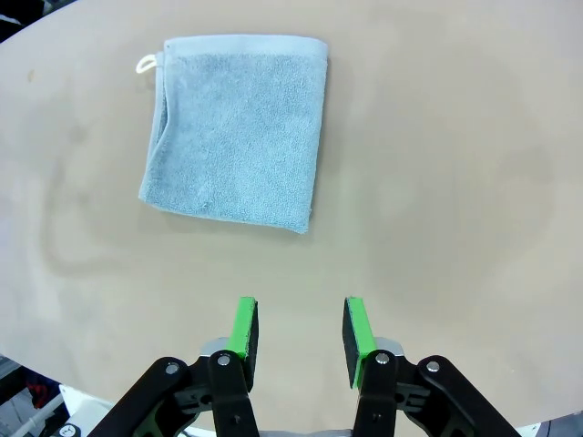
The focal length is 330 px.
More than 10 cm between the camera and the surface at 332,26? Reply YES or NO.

YES.

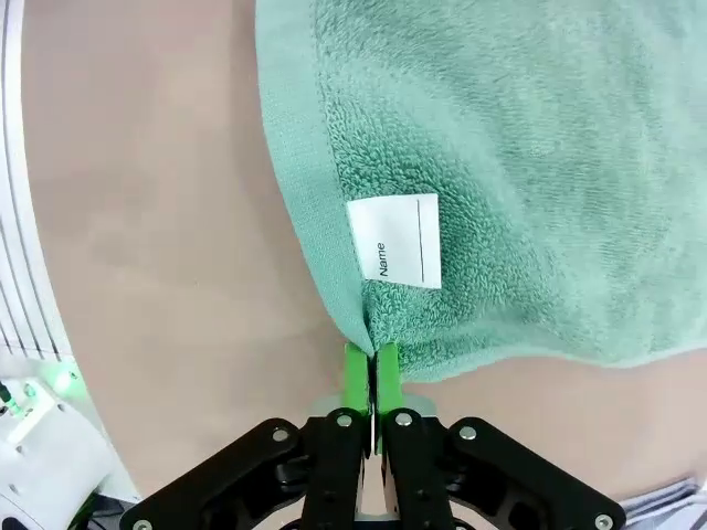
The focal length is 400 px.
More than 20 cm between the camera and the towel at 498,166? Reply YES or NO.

NO.

